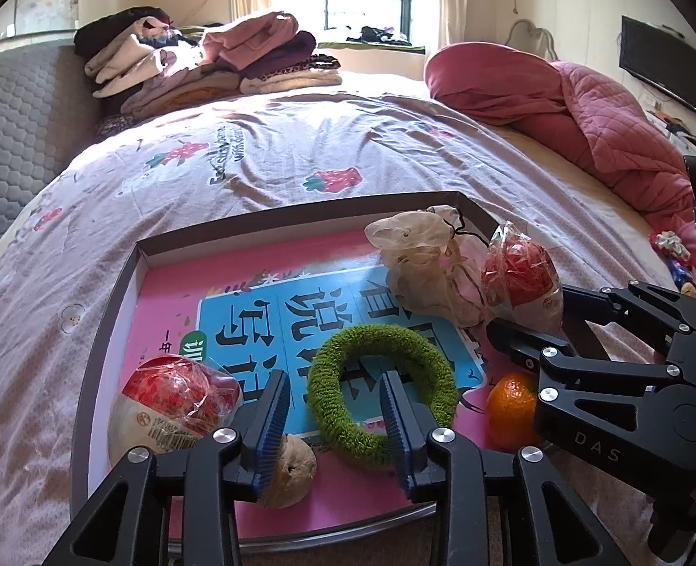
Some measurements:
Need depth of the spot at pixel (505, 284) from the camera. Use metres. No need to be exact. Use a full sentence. The z-distance from the camera to the spot at pixel (505, 284) is 0.14 m.
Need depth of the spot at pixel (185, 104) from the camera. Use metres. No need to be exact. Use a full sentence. The z-distance from the camera to the spot at pixel (185, 104) is 0.83 m.
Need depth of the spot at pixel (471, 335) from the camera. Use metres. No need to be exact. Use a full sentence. The z-distance from the camera to the spot at pixel (471, 335) is 0.18 m.
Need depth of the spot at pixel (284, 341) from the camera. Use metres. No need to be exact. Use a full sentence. The z-distance from the camera to the spot at pixel (284, 341) is 0.17 m.
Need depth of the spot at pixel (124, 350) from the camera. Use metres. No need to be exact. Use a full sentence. The z-distance from the camera to the spot at pixel (124, 350) is 0.16 m.
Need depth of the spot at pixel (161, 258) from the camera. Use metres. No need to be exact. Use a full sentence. The z-distance from the camera to the spot at pixel (161, 258) is 0.22 m.
